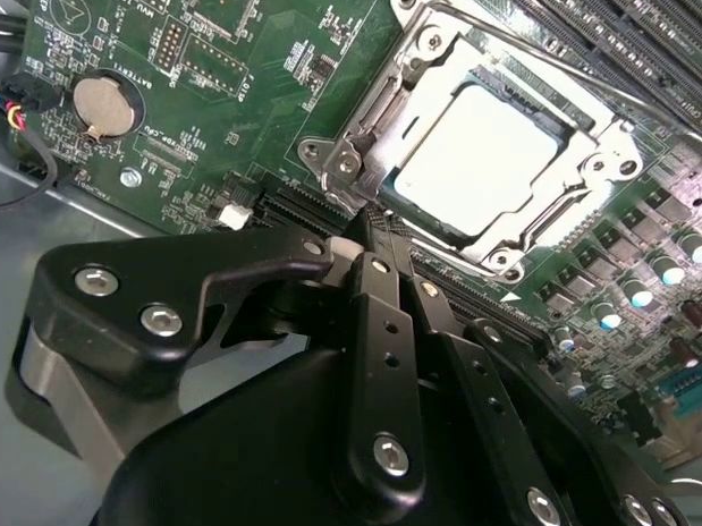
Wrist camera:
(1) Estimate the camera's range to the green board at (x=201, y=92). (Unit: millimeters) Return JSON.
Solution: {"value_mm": 148}
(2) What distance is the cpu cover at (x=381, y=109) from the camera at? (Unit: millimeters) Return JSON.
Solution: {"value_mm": 142}
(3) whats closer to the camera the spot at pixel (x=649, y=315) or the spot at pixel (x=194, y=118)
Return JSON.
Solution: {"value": "spot at pixel (x=194, y=118)"}
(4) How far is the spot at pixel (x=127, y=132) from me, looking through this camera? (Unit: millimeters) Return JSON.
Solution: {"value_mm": 152}
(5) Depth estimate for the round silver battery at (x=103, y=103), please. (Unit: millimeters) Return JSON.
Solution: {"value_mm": 145}
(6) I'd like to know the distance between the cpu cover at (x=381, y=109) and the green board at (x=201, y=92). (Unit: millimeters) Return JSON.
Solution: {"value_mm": 60}
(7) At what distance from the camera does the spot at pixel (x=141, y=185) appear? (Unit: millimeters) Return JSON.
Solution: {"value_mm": 169}
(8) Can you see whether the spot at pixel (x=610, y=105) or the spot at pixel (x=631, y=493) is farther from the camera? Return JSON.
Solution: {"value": "spot at pixel (x=610, y=105)"}
